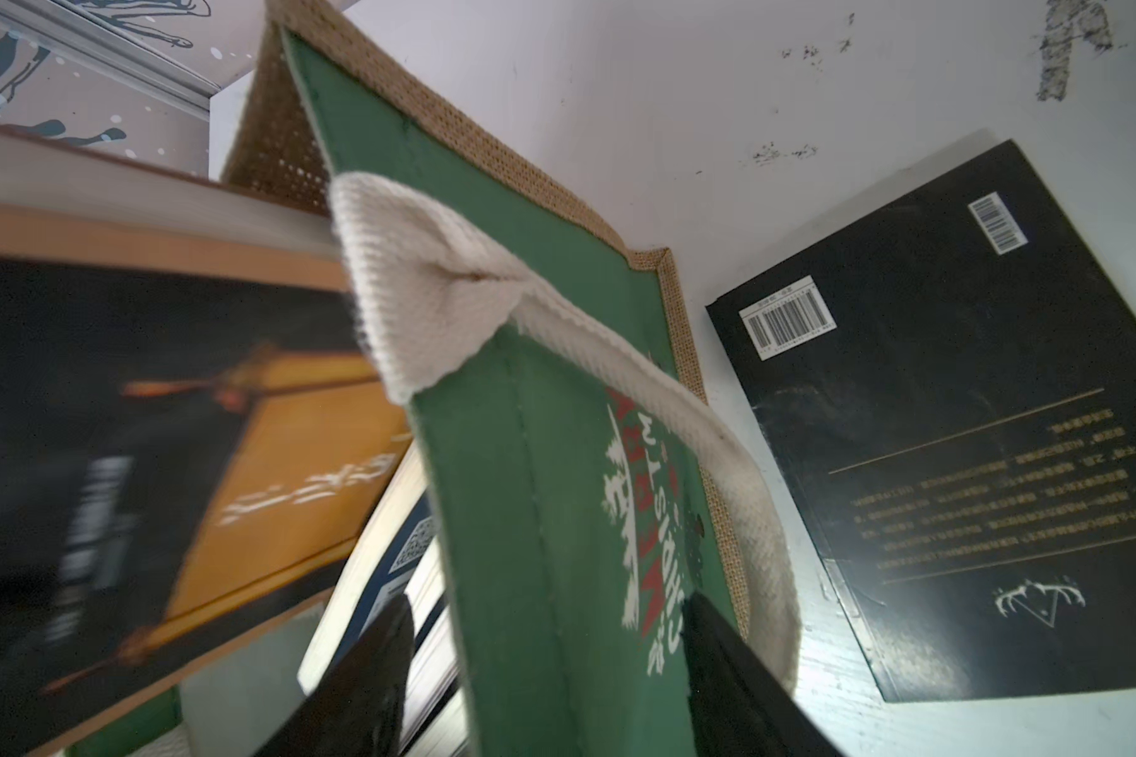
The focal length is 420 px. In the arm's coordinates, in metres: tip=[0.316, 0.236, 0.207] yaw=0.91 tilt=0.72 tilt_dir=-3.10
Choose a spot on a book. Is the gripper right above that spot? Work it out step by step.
Book: at (941, 351)
Going straight down, the gripper lands at: (551, 616)
Gap right in the picture ~ 0.110 m
Gap up in the picture ~ 0.069 m
Picture right, in the arm's axes = (cos(yaw), sin(yaw)) = (cos(0.91), sin(0.91)) = (0.614, 0.790)
Picture up, in the arm's axes = (-sin(yaw), cos(yaw)) = (-0.790, 0.614)
Move = gap right * picture right + gap up * picture up = 0.110 * (0.614, 0.790) + 0.069 * (-0.790, 0.614) = (0.013, 0.129) m
New position = tip + move = (0.316, 0.236) + (0.013, 0.129) = (0.329, 0.365) m
Distance to move = sqrt(0.013**2 + 0.129**2) = 0.130 m
Lined up (within 0.02 m)? 0.130 >= 0.02, so no
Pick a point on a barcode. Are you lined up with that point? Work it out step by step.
Barcode: at (991, 214)
Going straight down, the gripper lands at: (551, 616)
Gap right in the picture ~ 0.130 m
Gap up in the picture ~ 0.126 m
Picture right, in the arm's axes = (cos(yaw), sin(yaw)) = (cos(0.91), sin(0.91)) = (0.614, 0.790)
Picture up, in the arm's axes = (-sin(yaw), cos(yaw)) = (-0.790, 0.614)
Move = gap right * picture right + gap up * picture up = 0.130 * (0.614, 0.790) + 0.126 * (-0.790, 0.614) = (-0.020, 0.180) m
New position = tip + move = (0.316, 0.236) + (-0.020, 0.180) = (0.296, 0.416) m
Distance to move = sqrt((-0.020)**2 + 0.180**2) = 0.181 m
Lined up (within 0.02 m)? 0.181 >= 0.02, so no
